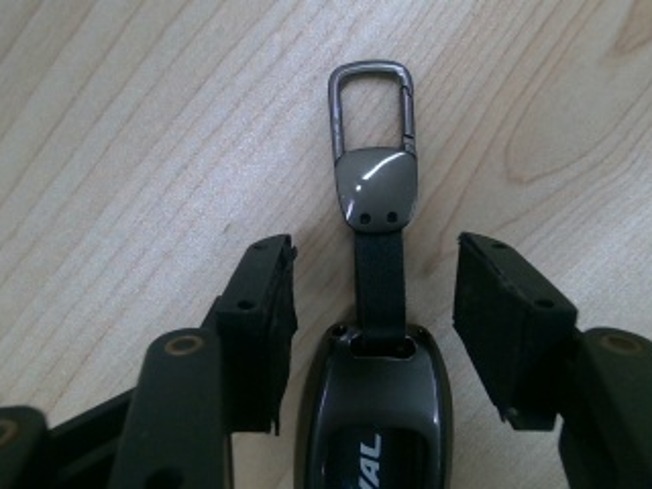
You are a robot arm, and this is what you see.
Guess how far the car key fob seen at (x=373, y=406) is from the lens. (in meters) 0.112 m
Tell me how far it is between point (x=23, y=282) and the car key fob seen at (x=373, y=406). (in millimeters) 102 mm
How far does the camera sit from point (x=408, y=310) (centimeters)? 12.4 cm
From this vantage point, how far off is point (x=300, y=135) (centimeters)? 11.7 cm
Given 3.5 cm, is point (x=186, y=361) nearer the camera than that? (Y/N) N
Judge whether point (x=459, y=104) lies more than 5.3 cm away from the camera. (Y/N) Y
